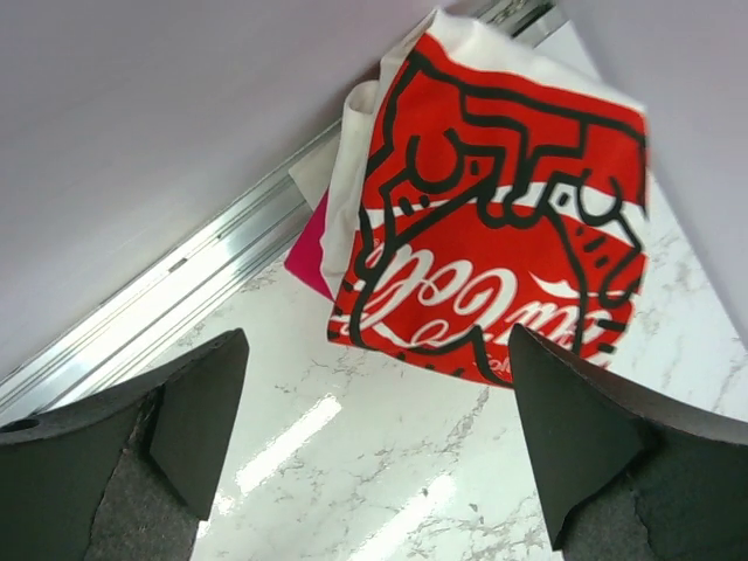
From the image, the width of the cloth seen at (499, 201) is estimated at 20.1 cm.
